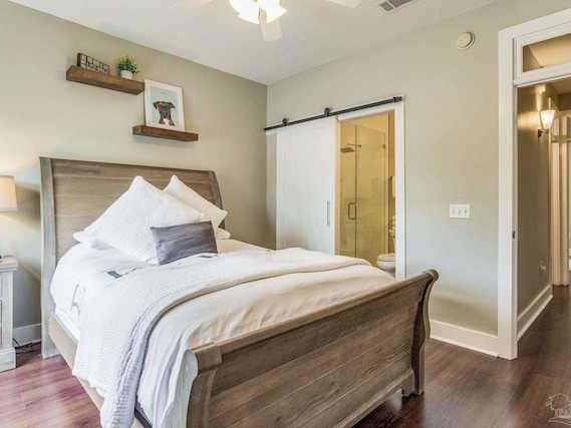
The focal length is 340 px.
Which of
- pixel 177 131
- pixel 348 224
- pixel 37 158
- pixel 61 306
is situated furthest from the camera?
pixel 348 224

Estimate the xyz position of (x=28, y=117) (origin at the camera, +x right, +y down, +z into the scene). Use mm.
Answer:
(-2101, -788, 2761)

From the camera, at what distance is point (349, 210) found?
14.4ft

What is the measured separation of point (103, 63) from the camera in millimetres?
3096

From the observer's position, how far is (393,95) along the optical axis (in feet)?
10.6

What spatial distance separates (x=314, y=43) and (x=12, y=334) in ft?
11.7

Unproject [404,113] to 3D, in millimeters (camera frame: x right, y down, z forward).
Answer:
(1103, -929, 3169)

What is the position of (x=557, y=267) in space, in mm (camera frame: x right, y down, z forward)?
(3756, 733, 4766)

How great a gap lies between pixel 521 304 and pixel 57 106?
4.52 metres

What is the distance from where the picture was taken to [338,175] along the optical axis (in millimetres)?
3793

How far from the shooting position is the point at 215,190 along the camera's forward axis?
12.3ft

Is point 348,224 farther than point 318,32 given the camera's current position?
Yes

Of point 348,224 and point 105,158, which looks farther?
point 348,224

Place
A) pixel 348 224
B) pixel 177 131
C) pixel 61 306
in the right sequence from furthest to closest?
pixel 348 224 > pixel 177 131 > pixel 61 306

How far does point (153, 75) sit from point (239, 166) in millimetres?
1375

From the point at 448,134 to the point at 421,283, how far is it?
1.54m

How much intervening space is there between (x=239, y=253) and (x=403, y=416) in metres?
1.37

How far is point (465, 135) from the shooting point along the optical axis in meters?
2.82

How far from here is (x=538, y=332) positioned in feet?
10.2

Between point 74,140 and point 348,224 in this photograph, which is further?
point 348,224

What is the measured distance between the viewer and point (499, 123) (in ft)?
8.63

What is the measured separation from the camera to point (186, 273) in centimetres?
174

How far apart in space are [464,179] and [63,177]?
331cm
